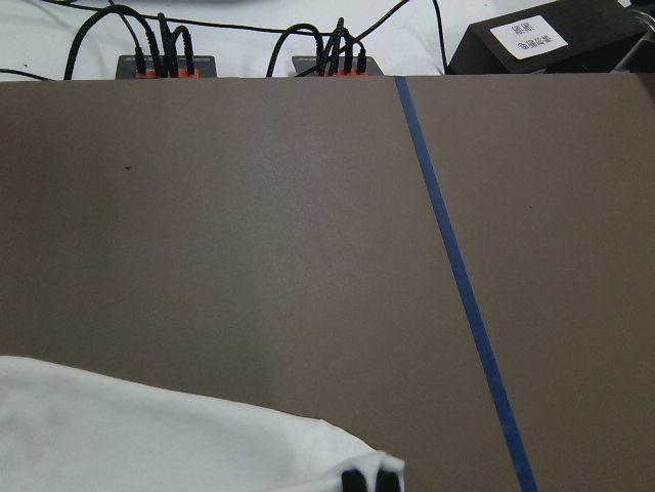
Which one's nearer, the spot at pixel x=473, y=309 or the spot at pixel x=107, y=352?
the spot at pixel x=107, y=352

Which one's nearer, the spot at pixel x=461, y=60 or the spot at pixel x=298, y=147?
the spot at pixel x=298, y=147

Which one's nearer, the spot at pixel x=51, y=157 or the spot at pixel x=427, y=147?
the spot at pixel x=51, y=157

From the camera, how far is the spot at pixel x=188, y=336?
roughly 10.8 inches

